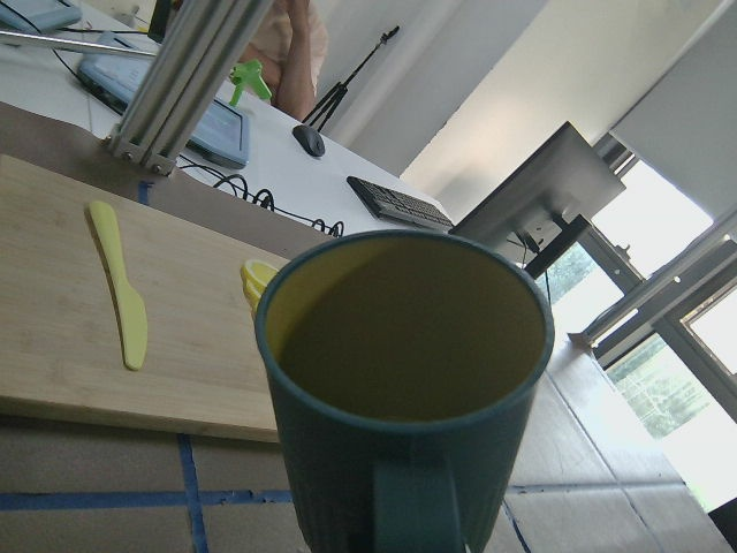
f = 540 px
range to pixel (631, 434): 115 centimeters.
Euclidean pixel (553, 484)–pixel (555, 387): 33 centimeters.
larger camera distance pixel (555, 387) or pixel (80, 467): Pixel (555, 387).
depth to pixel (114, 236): 45 centimeters.
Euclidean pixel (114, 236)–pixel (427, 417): 36 centimeters.
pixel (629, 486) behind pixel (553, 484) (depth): 19 centimeters.
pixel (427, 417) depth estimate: 20 centimeters.
